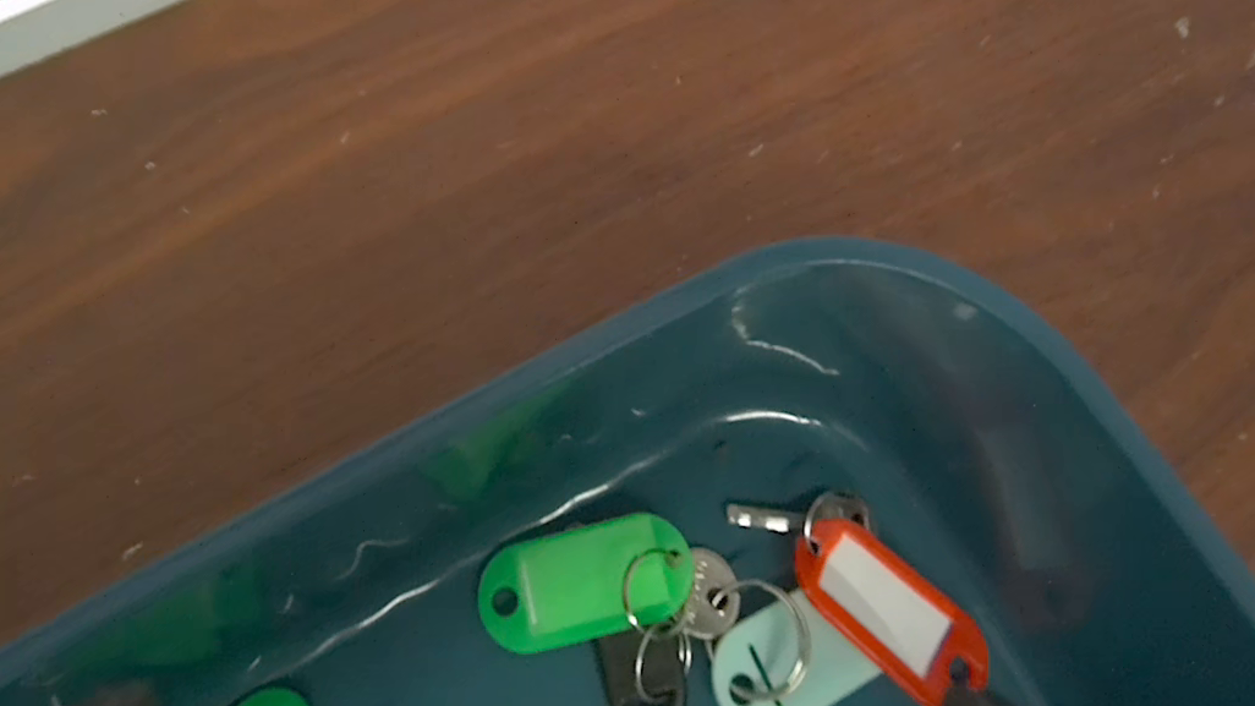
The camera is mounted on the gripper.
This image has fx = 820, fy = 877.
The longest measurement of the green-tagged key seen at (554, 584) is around 4.9cm.
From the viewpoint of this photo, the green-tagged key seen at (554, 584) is 18.5cm away.
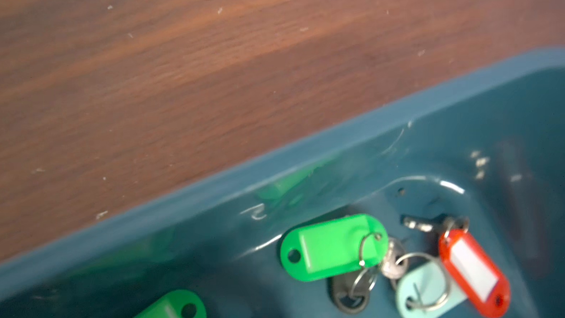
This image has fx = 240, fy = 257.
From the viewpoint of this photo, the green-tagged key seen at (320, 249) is 10.6cm away.
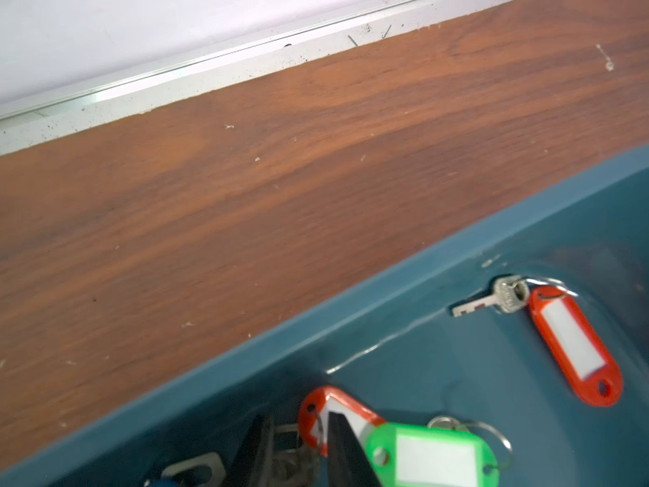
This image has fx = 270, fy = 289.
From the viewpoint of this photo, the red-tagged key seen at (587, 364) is 11.0cm away.
